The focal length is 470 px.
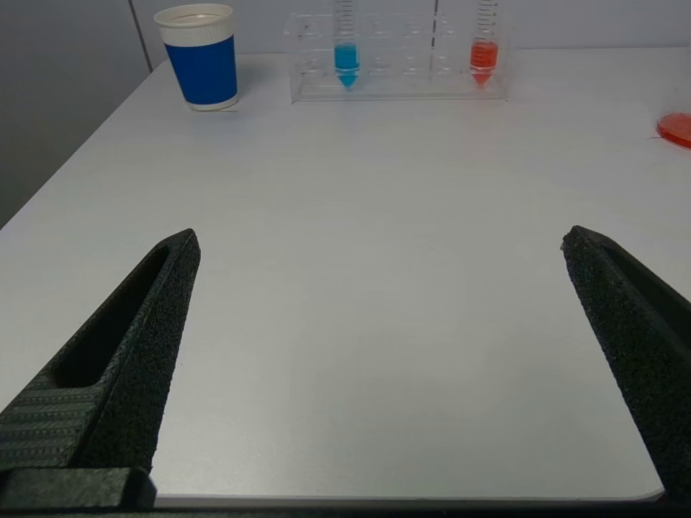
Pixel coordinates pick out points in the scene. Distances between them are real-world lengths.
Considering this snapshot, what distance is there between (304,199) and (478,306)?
164 millimetres

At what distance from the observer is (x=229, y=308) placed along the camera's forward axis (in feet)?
0.943

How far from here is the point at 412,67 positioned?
530 millimetres

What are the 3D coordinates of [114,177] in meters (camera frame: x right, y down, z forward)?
(-0.203, -0.072, 0.408)

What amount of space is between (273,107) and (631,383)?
0.475 meters

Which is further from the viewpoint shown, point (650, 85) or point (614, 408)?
point (650, 85)

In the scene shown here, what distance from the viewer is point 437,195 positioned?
370 millimetres

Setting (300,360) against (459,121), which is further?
(459,121)

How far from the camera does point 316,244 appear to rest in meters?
0.330

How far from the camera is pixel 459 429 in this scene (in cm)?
22.3

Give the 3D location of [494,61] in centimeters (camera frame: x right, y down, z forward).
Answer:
(15.8, -20.9, 48.6)

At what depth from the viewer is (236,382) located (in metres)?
0.248

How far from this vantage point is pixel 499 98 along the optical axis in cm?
51.0

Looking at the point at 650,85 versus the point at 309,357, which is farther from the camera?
the point at 650,85

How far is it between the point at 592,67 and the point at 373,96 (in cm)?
29.2

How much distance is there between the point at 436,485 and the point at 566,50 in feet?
2.059

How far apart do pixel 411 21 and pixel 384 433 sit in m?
0.553

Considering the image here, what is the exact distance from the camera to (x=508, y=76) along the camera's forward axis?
1.824ft

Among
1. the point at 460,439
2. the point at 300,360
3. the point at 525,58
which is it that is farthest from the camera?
the point at 525,58

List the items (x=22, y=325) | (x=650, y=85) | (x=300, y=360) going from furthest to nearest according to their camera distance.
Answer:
(x=650, y=85)
(x=22, y=325)
(x=300, y=360)

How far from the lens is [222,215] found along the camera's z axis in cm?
36.0

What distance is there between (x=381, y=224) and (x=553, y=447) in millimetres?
186

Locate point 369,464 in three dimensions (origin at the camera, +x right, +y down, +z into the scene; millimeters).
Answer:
(11, 94, 212)
